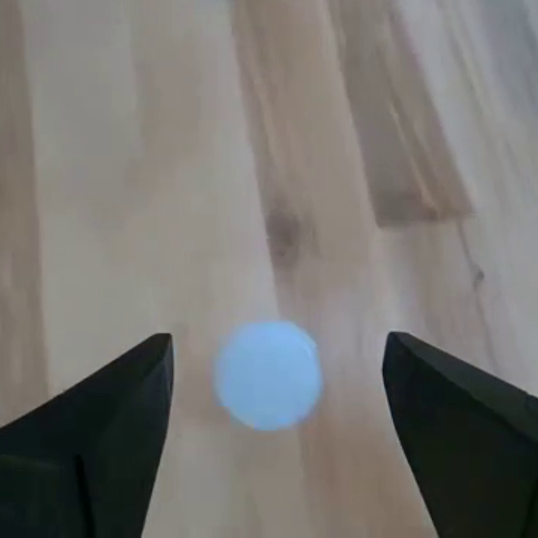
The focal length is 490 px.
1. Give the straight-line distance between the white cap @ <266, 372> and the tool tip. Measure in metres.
0.010 m
